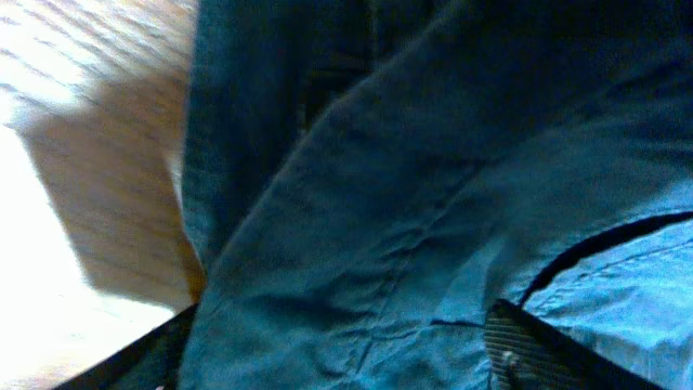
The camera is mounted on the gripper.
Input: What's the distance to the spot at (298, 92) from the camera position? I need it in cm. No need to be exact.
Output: around 7 cm
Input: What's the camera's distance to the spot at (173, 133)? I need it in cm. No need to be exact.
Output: around 7 cm
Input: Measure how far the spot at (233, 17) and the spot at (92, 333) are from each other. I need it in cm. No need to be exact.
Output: around 8 cm
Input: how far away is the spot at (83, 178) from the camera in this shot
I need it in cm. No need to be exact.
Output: around 7 cm
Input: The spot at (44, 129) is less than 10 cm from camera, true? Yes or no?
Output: yes
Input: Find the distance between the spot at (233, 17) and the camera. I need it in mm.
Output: around 62 mm
